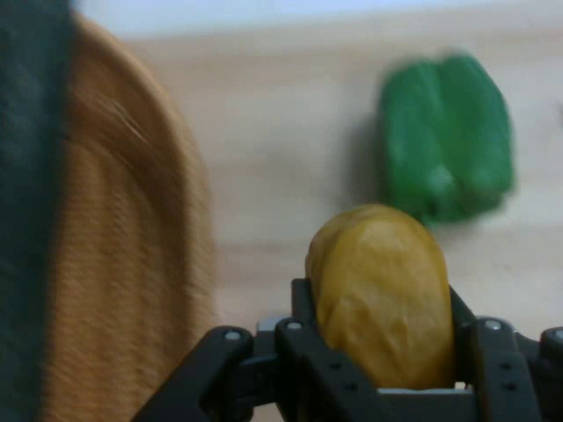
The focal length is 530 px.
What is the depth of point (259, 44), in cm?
37.5
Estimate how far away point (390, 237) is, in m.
0.153
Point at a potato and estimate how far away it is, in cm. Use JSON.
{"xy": [379, 294], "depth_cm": 14.4}
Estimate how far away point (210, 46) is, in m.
0.379
